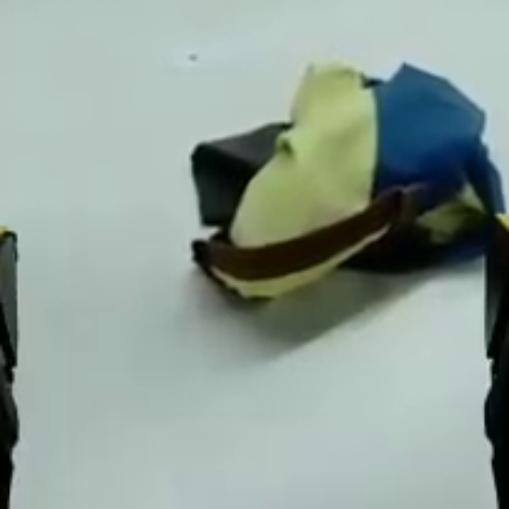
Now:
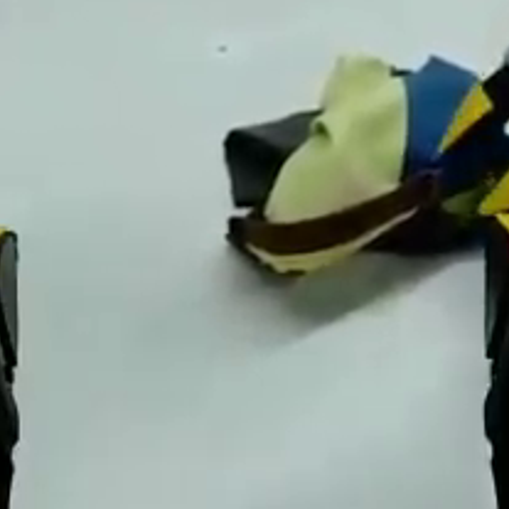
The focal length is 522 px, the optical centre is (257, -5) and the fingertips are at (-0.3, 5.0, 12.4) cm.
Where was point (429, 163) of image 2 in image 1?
[400, 179]
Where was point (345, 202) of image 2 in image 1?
[312, 224]
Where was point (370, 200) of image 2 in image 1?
[338, 221]
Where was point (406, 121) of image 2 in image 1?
[377, 135]
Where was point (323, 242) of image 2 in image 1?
[290, 265]
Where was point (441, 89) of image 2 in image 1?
[413, 99]
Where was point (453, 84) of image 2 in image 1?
[426, 93]
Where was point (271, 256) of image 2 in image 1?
[237, 281]
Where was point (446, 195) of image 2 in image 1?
[420, 210]
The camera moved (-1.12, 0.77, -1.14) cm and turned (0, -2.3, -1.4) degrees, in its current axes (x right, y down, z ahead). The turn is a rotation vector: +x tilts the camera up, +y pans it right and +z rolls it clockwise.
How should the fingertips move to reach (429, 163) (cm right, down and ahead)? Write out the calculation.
In image 1: (400, 179)
Lens distortion: large, but it mostly cancels out here
Without the rotation = (400, 179) rotated by (0, 2.3, 1.4) degrees = (418, 185)
Shift in y = 185 − 163 = 22 px
Pixels from centre = 185 − (-5) = 190 px
Depth = (focal length × move down − pixels from centre × move ahead) ÷ shift = (522 × 0.77 − 190 × (-1.14)) ÷ 22 = (401.94 − (-216.6)) ÷ 22 = 618.54 ÷ 22 = 28.1 cm
Right of the camera ≈ 10.0 cm
Down from the camera ≈ 9.8 cm
Offset = (right, down, depth) − fingertips = (10.0, 9.8, 28.1) − (-0.3, 5.0, 12.4) = (10.3, 4.8, 15.7) cm
If I closed now, would that point be between the fingertips? no
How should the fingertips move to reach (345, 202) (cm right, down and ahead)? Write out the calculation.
In image 1: (312, 224)
Lens distortion: too large to triangulate
Estimated depth ≈ 26.6 cm
Right of the camera ≈ 4.8 cm
Down from the camera ≈ 11.3 cm
Offset = (right, down, depth) − fingertips = (4.8, 11.3, 26.6) − (-0.3, 5.0, 12.4) = (5.1, 6.3, 14.2) cm
If I closed now, would that point be between the fingertips? no
